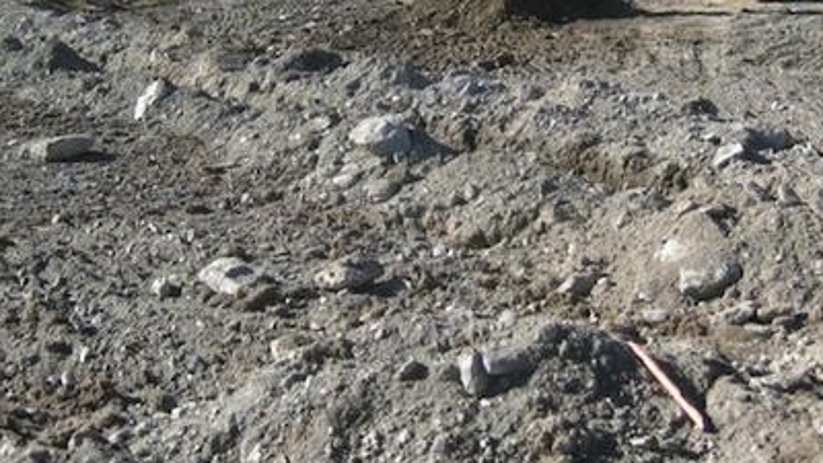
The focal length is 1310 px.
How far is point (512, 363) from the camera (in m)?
7.672
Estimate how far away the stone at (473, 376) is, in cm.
765.0
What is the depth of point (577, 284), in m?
10.164
